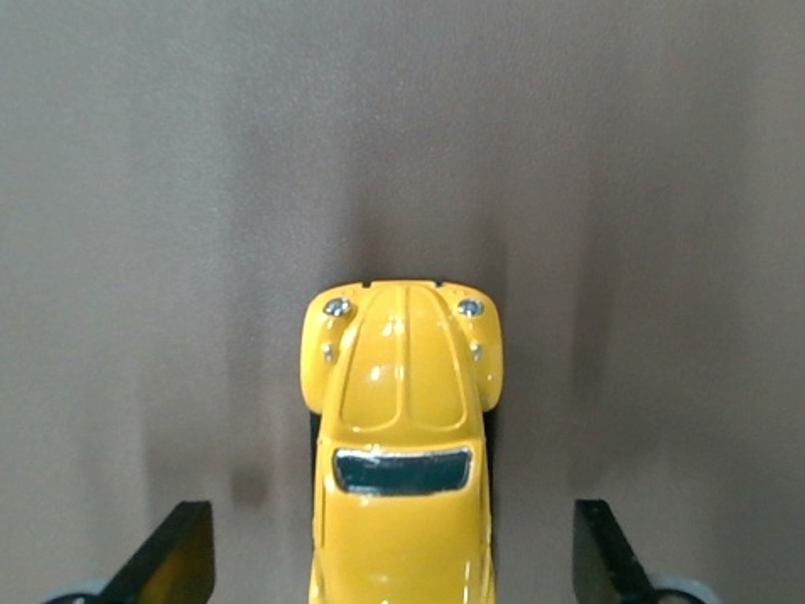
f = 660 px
Q: To get the tool pointing straight at the yellow beetle car at pixel (402, 355), which way do I go and by how much? In m, please. Answer in a sentence.
A: In the plane at right angles to the fingers, the tool must move to align with the yellow beetle car at pixel (402, 355) by 0.00 m right and 0.05 m up.
